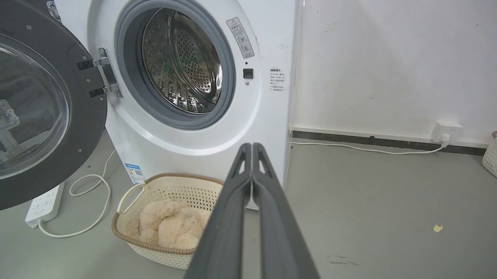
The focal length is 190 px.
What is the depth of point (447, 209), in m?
0.65
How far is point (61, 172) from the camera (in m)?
0.49
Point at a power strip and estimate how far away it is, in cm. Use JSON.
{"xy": [42, 203], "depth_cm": 70.7}
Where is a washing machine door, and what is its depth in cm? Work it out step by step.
Position in the image: (39, 112)
Endpoints: (54, 17), (54, 187)
Size in pixels = 187 - 17 = 170 px
Actual size ≈ 41.8 cm
Distance from the camera = focal length · actual size / size in pixels = 190 · 41.8 / 170 = 46.7 cm
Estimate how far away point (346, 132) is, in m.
0.96
